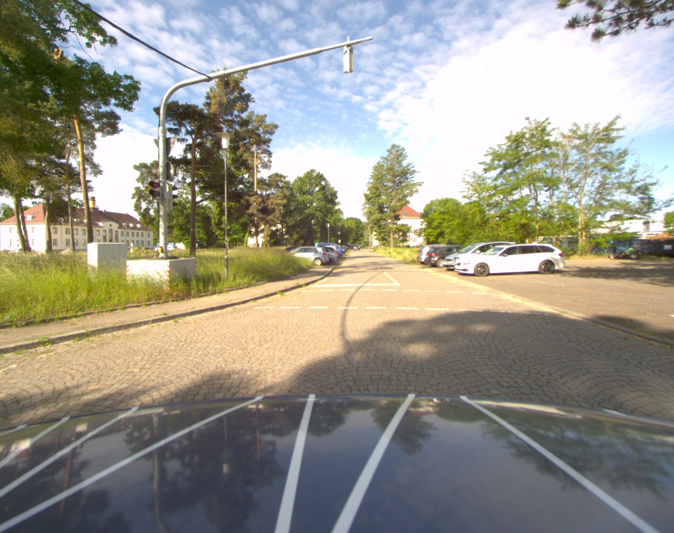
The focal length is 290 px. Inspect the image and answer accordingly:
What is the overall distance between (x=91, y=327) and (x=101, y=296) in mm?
1133

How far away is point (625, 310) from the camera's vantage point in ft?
25.2

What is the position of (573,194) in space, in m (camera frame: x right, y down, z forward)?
(19.22, -6.00, 25.74)

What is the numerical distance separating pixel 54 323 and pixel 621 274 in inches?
775

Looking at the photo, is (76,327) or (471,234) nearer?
(76,327)

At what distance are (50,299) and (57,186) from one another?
4.38 metres

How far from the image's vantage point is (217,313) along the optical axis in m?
7.34

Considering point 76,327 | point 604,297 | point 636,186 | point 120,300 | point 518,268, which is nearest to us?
point 76,327

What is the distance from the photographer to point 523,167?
22.6 meters

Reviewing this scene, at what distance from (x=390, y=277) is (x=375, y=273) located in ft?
6.62

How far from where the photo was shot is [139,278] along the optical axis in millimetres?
7743

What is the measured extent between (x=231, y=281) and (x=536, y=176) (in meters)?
20.4

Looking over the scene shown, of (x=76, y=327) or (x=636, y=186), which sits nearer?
(x=76, y=327)

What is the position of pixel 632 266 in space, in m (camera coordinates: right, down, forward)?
(15.50, -0.07, 17.14)

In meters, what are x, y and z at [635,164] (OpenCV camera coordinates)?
(20.22, -7.08, 21.66)

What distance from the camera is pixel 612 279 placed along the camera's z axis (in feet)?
41.2

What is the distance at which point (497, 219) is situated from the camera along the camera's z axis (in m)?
23.0

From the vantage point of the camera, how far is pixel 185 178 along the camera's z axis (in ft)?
78.5

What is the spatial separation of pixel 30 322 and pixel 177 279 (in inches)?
127

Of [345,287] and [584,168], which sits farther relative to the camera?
[584,168]

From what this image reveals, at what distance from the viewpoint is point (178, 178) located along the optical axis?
23321 mm

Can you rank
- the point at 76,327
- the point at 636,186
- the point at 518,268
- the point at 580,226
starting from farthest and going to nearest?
the point at 580,226 > the point at 636,186 > the point at 518,268 > the point at 76,327

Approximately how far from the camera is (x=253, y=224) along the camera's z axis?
23589mm
